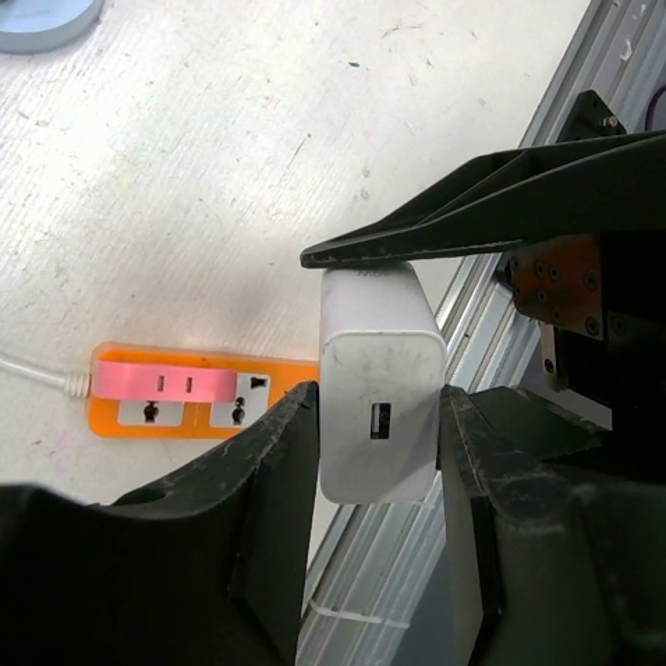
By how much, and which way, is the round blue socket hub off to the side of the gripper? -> 17.9 centimetres left
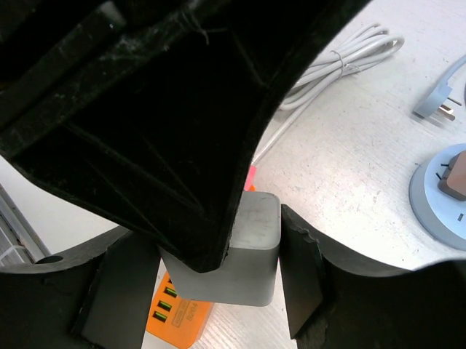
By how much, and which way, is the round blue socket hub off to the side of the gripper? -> 19.4 centimetres right
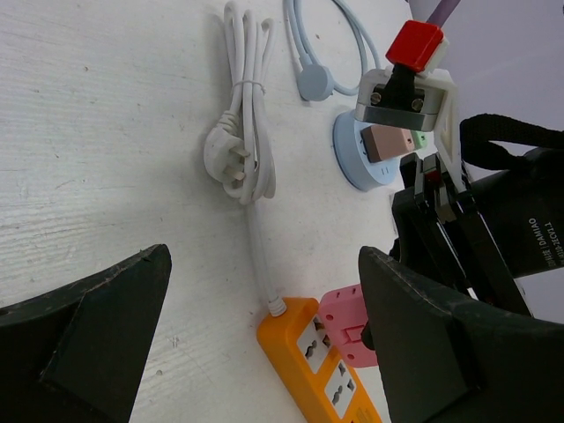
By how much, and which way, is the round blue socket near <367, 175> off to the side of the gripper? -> 10.8 centimetres right
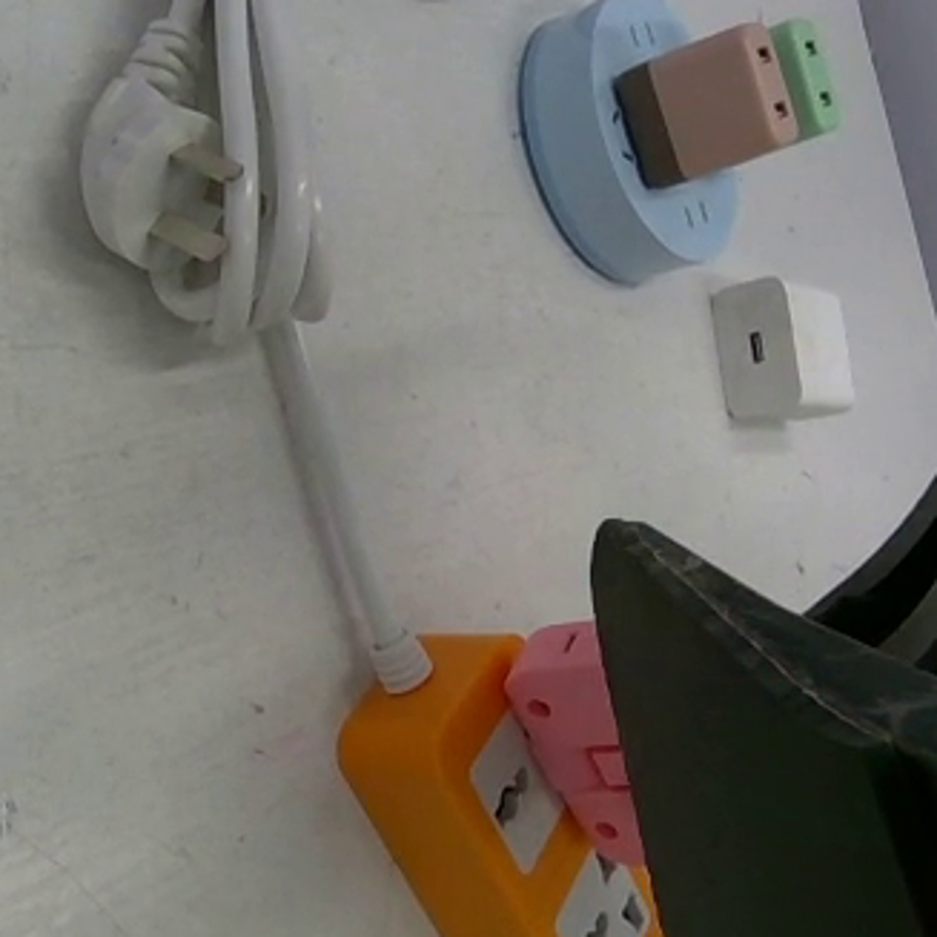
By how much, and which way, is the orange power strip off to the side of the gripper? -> 6.2 centimetres right
